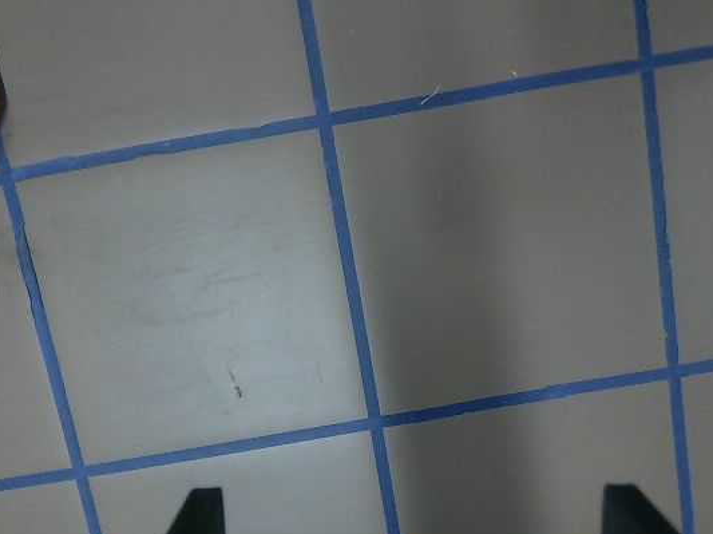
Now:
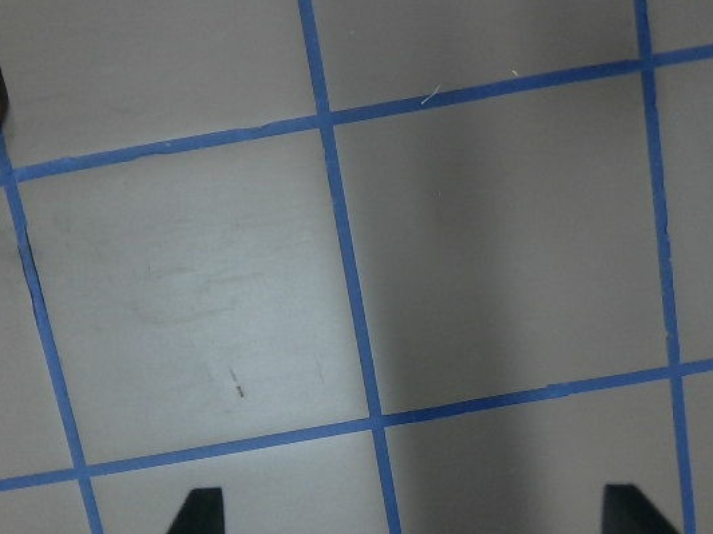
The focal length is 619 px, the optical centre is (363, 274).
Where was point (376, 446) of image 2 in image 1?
[375, 446]
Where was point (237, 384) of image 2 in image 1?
[235, 385]
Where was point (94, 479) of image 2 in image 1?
[92, 479]
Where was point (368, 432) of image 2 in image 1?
[367, 433]
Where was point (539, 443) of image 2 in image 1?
[538, 444]
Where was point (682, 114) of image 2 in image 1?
[682, 115]
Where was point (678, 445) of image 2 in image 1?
[677, 446]
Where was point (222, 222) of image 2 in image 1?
[221, 223]
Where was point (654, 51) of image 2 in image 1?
[654, 52]
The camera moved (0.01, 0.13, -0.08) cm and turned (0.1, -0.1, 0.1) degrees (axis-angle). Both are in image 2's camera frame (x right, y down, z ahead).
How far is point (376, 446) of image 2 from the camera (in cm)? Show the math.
Match in image 1: (375, 446)
Lens distortion: small
Corrected for the turn = (375, 446) rotated by (-0.1, 0.1, -0.1) degrees = (376, 447)
Disparity in y = 447 - 446 = 1 px, too small to triangulate
Estimated depth ≈ 49.6 cm
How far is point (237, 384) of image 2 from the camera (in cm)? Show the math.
Match in image 1: (235, 385)
Lens distortion: small
Corrected for the turn = (235, 385) rotated by (-0.1, 0.1, -0.1) degrees = (236, 386)
Disparity in y = 386 - 384 = 2 px, too small to triangulate
Estimated depth ≈ 48.7 cm
